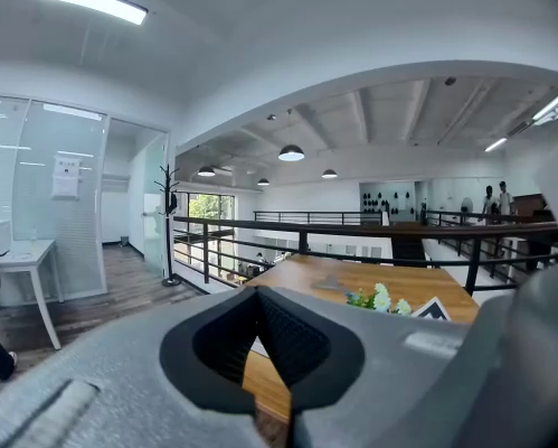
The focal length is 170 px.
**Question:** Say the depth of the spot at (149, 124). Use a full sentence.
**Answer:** Looking through the camera, the spot at (149, 124) is about 183.8 centimetres away.

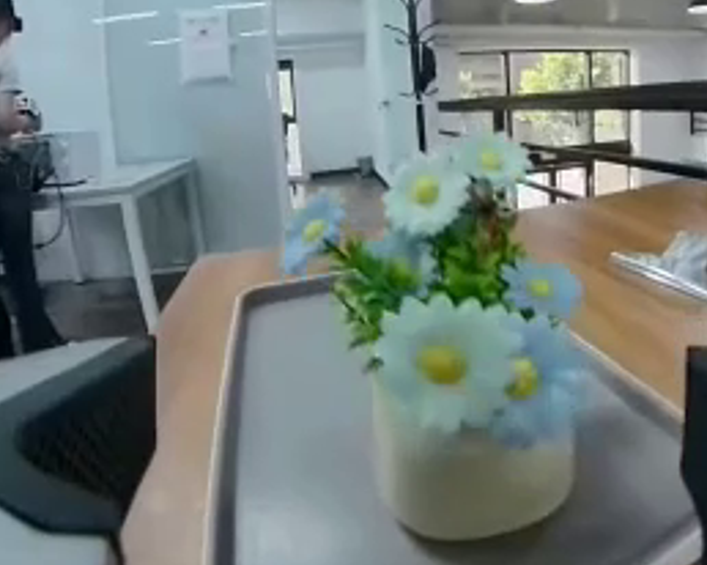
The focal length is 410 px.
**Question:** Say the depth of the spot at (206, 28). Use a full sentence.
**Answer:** Looking through the camera, the spot at (206, 28) is about 231.1 centimetres away.

